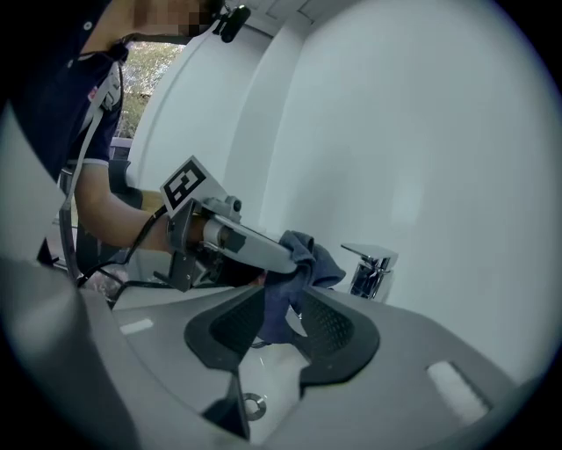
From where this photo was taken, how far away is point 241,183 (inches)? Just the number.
22

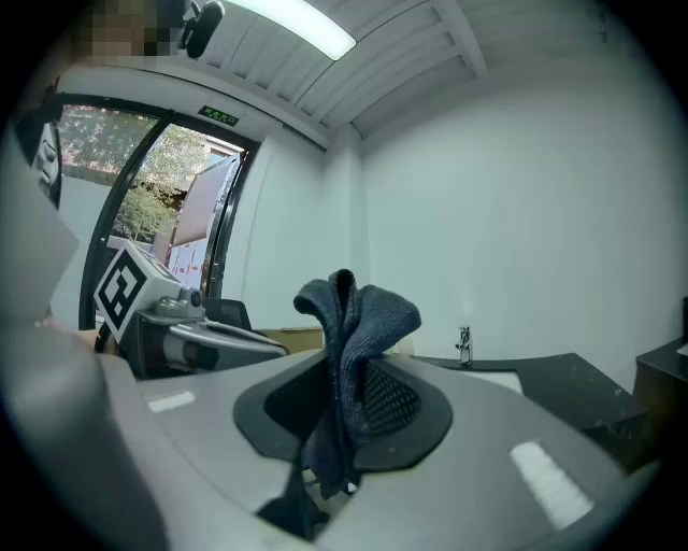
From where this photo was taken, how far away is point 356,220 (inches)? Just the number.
42

